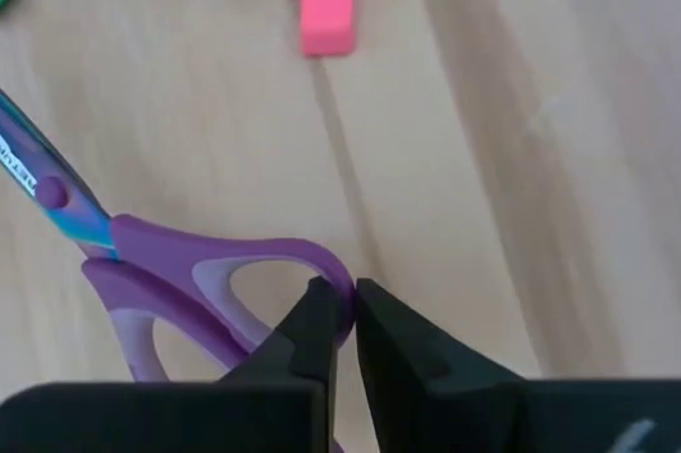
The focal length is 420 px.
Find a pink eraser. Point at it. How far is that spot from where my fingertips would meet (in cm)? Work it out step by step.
Where the fingertips would meet: at (347, 298), depth ≈ 11.0 cm
Pink eraser: at (329, 39), depth ≈ 15.3 cm
Ahead = object depth - fingertip depth = 15.3 - 11.0 = 4.3 cm
Right of the fingertips ≈ -0.3 cm
Down from the fingertips ≈ -8.9 cm
Distance = sqrt(ahead^2 + right^2 + down^2) = sqrt(4.3^2 + (-0.3)^2 + (-8.9)^2) = 9.9 cm
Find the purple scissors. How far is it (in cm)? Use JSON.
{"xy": [159, 269], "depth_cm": 11.3}
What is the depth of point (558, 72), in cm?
14.2
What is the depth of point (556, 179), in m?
0.140
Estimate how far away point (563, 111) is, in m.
0.141
